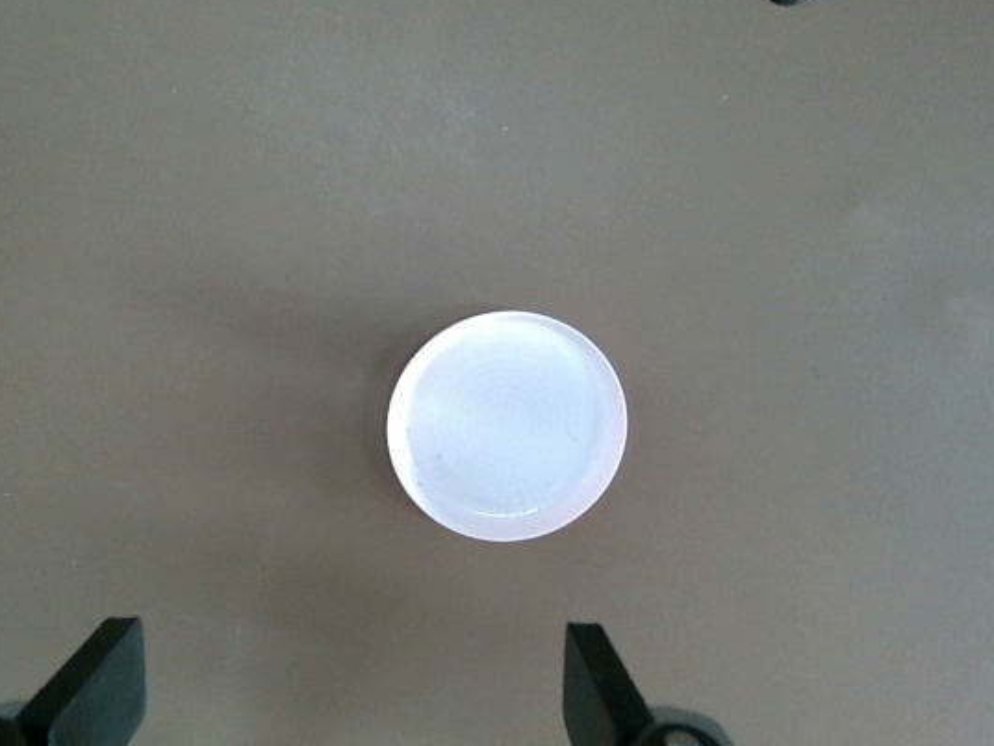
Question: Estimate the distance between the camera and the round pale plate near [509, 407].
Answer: That's 56.3 cm.

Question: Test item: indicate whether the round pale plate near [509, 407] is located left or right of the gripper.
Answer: I'm going with right.

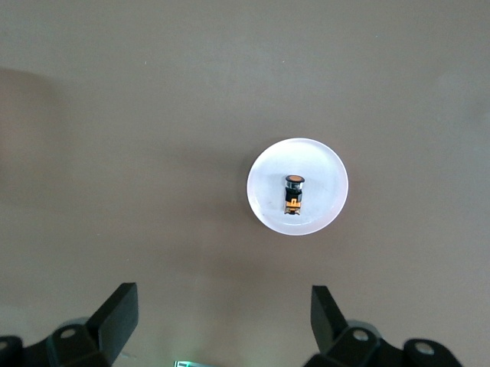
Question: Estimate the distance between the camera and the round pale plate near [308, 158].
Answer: That's 54.2 cm.

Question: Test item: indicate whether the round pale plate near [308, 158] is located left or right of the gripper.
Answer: I'm going with right.

